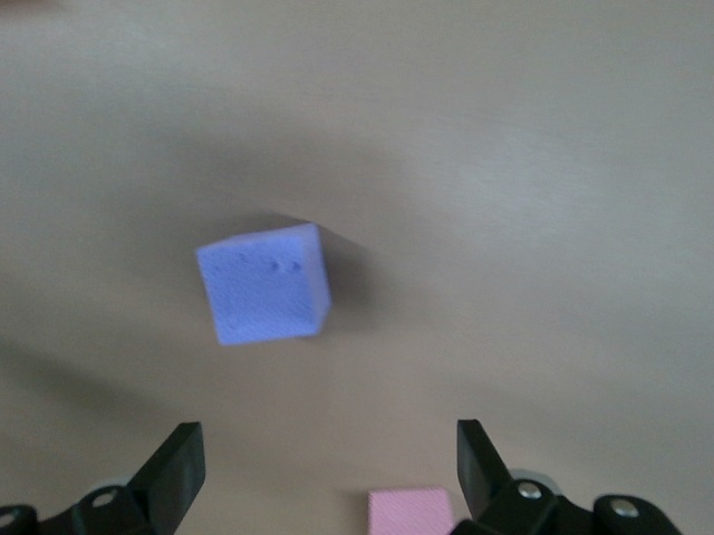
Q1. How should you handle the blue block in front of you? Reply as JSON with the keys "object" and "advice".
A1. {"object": "blue block", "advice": "Line the fingers up with two opposite sides, close gently in case it is soft, and lift straight up."}

Q2. The point at (607, 214) — depth? (in mm)
A2. ~276 mm.

Q3. Which one's nearer, the pink block @ (409, 511) or the point @ (264, 284)?
A3. The point @ (264, 284).

Q4. which of the point at (196, 433) and the point at (67, 258) does the camera see from farther away
A4. The point at (67, 258).

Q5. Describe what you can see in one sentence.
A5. A blue block and a partly visible pink block sit on a plain pale surface, with two black gripper fingers at the bottom of the view.

Q6. Find the real distance, not the image one, between the pink block @ (409, 511) and the point at (17, 351). (in mm)
A6. ~327 mm.

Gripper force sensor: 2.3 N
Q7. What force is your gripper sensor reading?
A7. My gripper force sensor is reading 2.3 N.

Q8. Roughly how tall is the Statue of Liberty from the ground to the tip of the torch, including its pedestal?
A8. It is about 93 metres tall, including the pedestal.

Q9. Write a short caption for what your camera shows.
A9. A robot gripper hovers over two pastel blocks on a plain surface.

